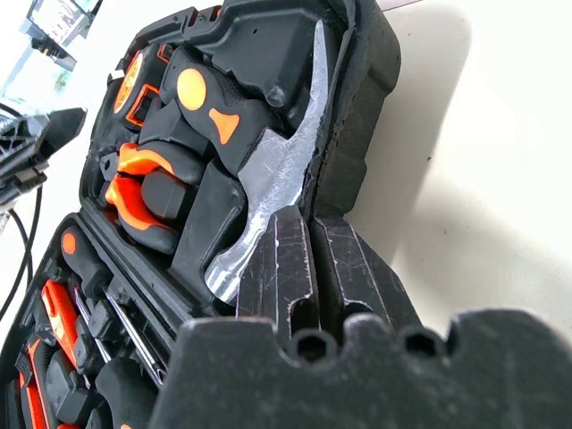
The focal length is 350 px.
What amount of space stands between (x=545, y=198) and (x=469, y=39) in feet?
0.21

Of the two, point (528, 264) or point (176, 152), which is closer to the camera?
point (528, 264)

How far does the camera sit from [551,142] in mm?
98

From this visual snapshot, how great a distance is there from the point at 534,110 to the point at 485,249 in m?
0.04

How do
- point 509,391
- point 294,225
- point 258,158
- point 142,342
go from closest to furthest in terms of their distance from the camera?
1. point 509,391
2. point 294,225
3. point 258,158
4. point 142,342

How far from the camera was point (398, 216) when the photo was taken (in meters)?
0.12

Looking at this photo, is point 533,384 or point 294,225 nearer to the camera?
point 533,384

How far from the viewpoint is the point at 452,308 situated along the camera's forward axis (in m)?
0.10

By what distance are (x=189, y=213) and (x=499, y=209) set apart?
11.4 cm

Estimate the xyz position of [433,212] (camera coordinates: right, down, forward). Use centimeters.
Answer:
(4.8, 0.0, 11.3)

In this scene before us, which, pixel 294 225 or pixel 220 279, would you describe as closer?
pixel 294 225

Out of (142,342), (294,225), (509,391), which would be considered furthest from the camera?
(142,342)

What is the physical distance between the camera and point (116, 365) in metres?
0.16

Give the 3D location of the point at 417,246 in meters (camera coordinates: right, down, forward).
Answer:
(0.043, 0.011, 0.113)

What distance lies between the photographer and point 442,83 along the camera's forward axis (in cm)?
12.3

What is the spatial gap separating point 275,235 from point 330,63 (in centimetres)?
6.3

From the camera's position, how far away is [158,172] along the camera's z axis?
181 mm

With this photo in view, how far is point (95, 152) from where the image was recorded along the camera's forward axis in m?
0.26

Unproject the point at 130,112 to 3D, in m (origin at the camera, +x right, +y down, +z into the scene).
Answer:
(-0.100, -0.066, 0.231)

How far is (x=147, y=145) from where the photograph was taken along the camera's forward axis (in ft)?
0.63

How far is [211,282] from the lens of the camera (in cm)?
13.4

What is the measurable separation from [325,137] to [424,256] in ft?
0.16

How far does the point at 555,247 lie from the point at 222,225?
4.12 inches
